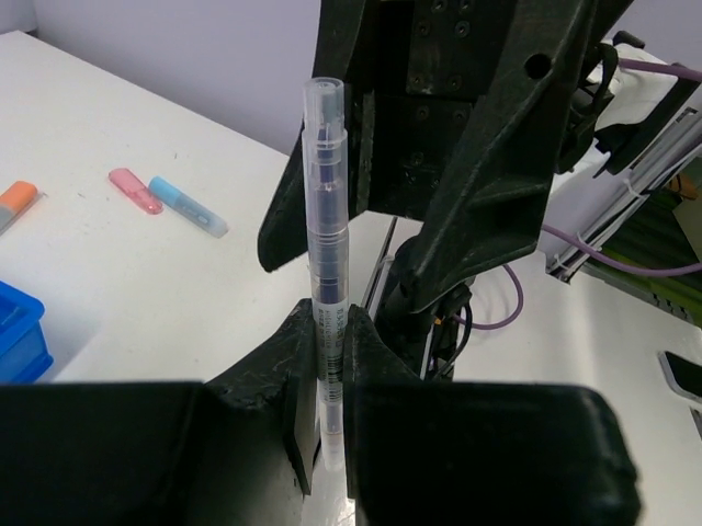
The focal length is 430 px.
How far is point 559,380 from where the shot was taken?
580mm

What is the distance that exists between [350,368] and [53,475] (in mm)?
62

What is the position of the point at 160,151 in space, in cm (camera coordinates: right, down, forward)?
(-27.5, -16.7, 61.9)

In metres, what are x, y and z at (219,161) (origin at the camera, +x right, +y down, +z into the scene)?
(-0.198, -0.159, 0.649)

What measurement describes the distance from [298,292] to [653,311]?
26.16 inches

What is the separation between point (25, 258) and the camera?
442mm

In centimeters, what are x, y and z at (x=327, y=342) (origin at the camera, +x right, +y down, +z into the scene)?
(-0.7, 2.1, 12.1)

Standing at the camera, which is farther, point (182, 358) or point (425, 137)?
point (182, 358)

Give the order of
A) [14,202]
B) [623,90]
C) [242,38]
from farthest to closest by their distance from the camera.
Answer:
1. [242,38]
2. [14,202]
3. [623,90]

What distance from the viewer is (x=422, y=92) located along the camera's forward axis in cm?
16.7

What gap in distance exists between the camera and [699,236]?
3.175m

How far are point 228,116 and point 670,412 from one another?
0.831 m

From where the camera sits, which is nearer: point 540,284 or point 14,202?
point 14,202

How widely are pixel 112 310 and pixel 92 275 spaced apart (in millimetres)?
51

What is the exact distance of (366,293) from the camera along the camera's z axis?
0.571m

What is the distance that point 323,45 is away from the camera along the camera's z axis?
15.6cm

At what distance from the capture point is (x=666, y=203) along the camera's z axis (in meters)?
3.501

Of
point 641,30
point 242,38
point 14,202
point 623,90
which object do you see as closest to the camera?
point 623,90

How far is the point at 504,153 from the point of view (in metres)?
0.131

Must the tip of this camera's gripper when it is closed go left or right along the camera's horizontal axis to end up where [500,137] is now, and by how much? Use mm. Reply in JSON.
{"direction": "right", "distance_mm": 49}

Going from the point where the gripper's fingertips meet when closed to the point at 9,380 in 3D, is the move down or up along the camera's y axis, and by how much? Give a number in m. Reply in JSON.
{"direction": "down", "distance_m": 0.072}

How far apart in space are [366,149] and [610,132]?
0.380 m

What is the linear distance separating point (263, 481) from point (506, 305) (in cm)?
63.4

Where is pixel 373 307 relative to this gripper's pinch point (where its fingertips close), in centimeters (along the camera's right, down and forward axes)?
(3.5, 3.5, 40.8)

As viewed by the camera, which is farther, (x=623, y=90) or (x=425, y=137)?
(x=623, y=90)

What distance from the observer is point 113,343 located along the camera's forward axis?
41.3 cm

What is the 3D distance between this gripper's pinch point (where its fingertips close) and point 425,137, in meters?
0.081
